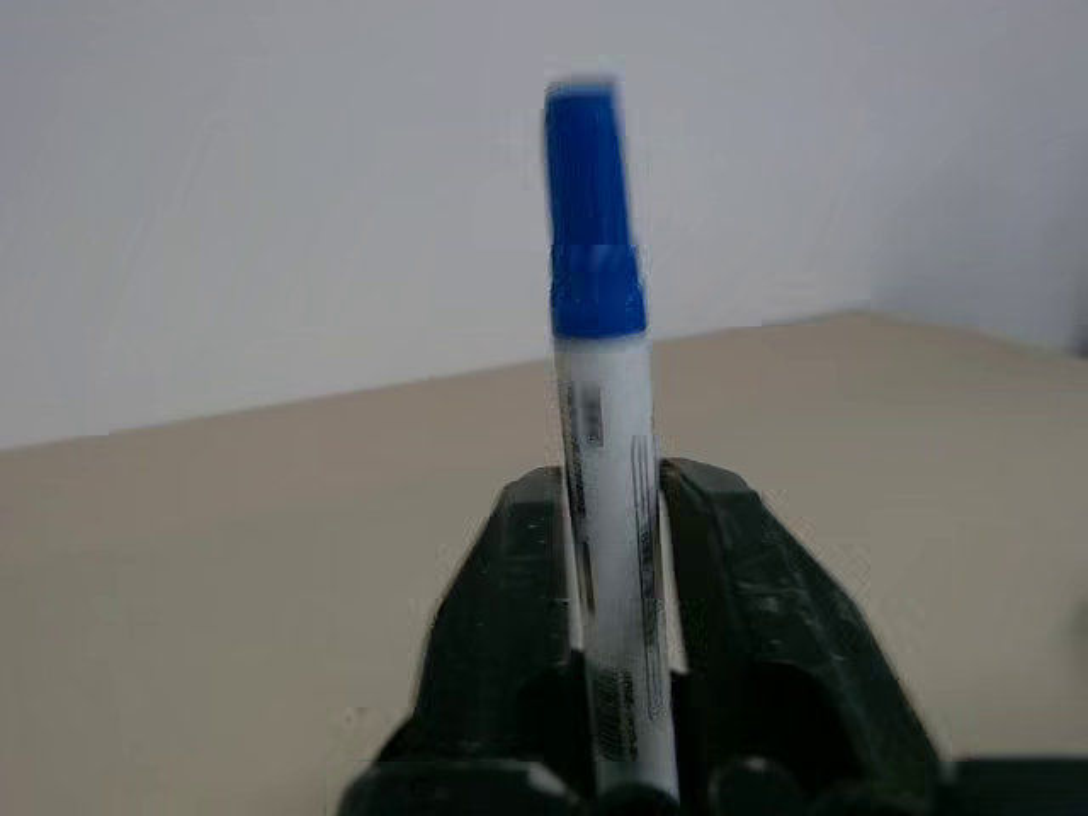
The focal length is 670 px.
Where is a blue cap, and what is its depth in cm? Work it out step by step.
Pixel: (599, 301)
Endpoints: (591, 84), (599, 337)
Span in the image = √((599 - 591)² + (337 - 84)²) = 253 px
True span ≈ 3.0 cm
Distance from the camera = focal length · true span / span in the image = 670 · 3.0 / 253 = 7.9 cm
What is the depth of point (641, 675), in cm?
9.7
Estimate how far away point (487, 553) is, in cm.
7.7
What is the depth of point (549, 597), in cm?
6.8
